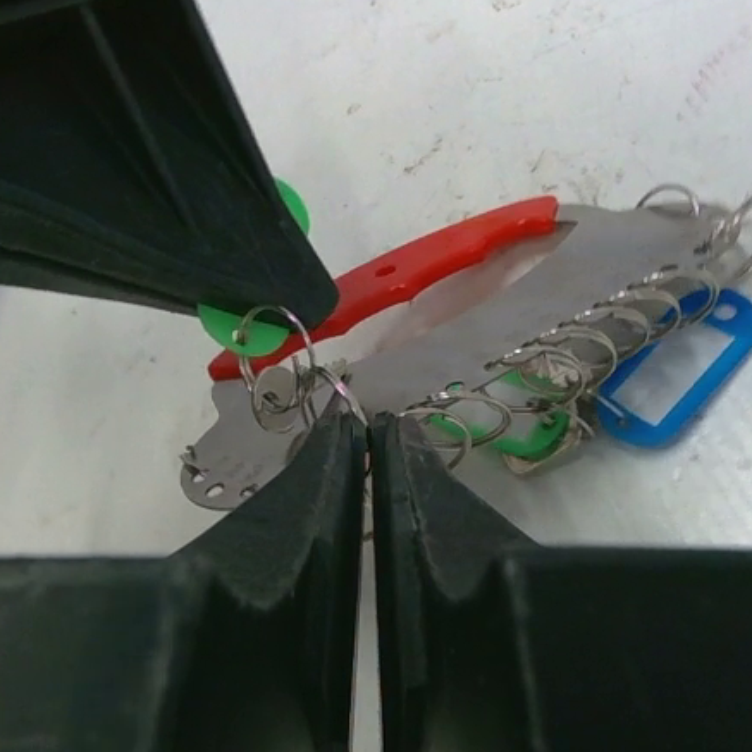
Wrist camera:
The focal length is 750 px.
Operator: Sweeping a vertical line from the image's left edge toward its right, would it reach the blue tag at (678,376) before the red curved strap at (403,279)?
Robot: no
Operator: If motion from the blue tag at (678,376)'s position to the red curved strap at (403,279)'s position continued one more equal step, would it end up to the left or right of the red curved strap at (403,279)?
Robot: left
